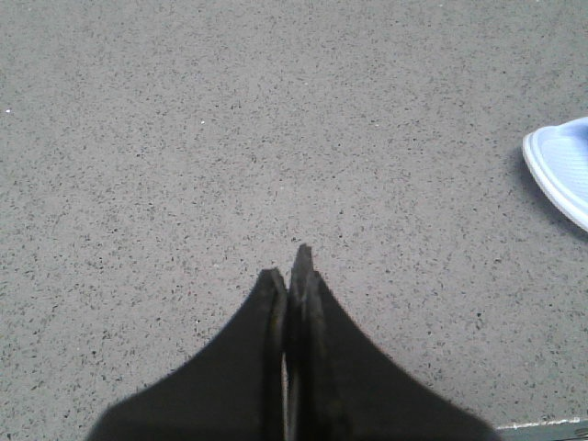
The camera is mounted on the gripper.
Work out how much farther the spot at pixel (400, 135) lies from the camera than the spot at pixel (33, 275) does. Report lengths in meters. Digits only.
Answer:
0.048
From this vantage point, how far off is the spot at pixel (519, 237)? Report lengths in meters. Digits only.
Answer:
0.310
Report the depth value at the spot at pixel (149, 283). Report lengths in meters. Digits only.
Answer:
0.310
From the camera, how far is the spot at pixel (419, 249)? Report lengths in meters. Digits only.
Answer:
0.310
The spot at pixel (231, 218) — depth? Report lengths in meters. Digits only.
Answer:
0.334
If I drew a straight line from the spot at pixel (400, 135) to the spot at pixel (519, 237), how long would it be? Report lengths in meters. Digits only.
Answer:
0.118
